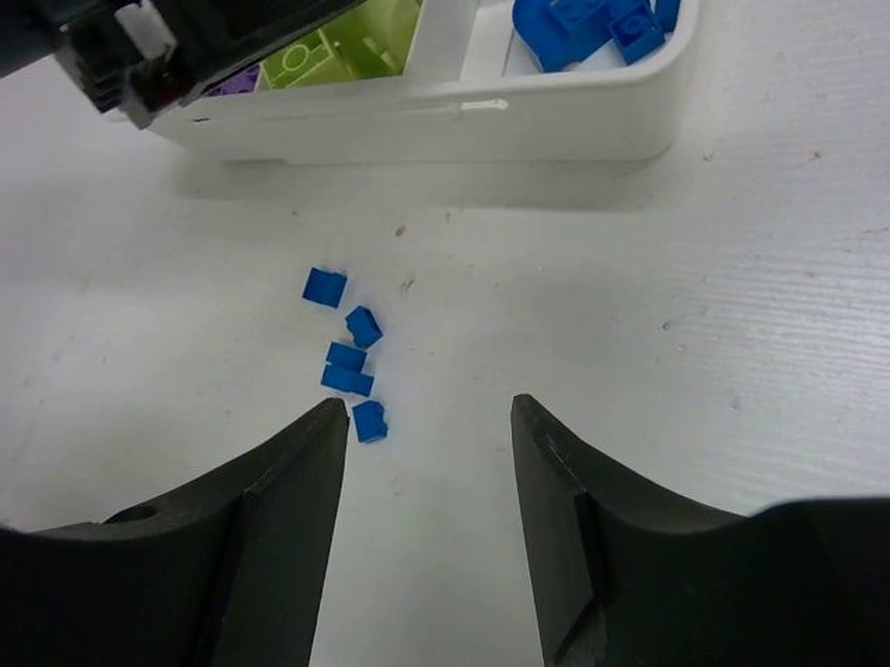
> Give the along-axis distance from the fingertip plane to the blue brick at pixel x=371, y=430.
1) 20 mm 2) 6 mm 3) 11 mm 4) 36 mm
4) 36 mm
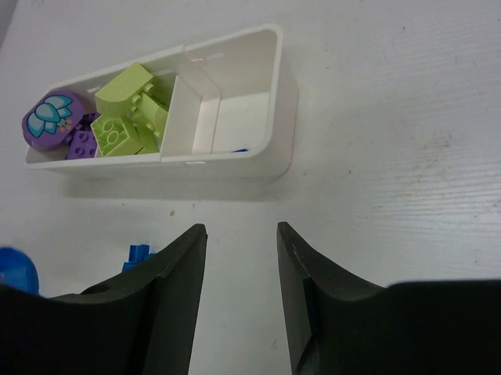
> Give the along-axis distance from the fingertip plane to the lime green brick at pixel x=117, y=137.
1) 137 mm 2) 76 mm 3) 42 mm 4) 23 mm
1) 137 mm
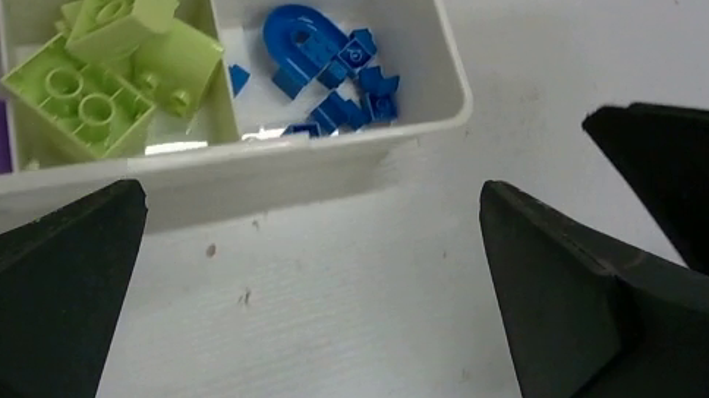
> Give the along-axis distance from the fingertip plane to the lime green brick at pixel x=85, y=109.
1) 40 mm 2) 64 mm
2) 64 mm
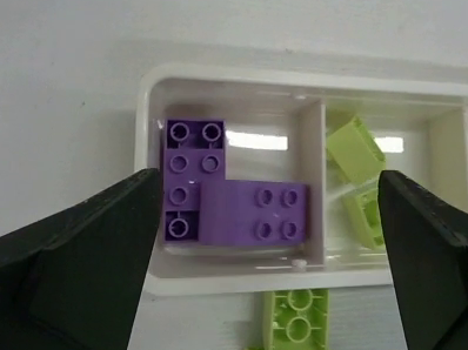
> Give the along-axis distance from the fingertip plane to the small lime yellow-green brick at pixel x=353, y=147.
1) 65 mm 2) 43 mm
1) 65 mm
